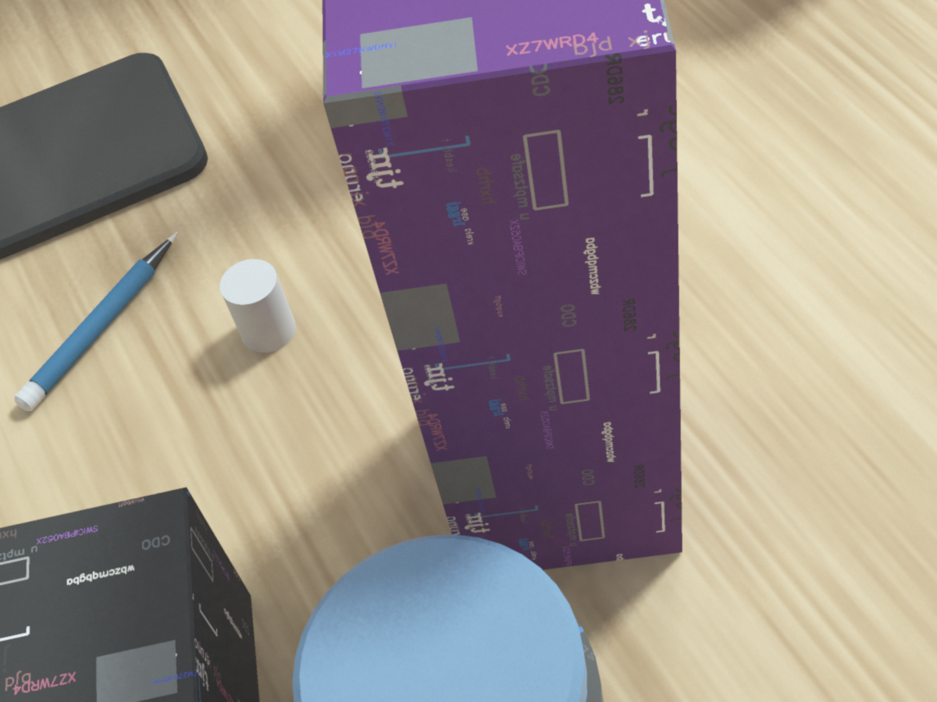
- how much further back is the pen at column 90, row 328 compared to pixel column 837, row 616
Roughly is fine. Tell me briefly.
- About 9 cm.
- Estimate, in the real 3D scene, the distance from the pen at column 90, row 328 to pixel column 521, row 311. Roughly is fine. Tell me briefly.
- Straight line: 22 cm.
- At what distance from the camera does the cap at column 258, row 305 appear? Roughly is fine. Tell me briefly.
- Maybe 44 cm.
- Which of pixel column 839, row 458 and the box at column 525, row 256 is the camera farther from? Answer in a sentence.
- It's pixel column 839, row 458.
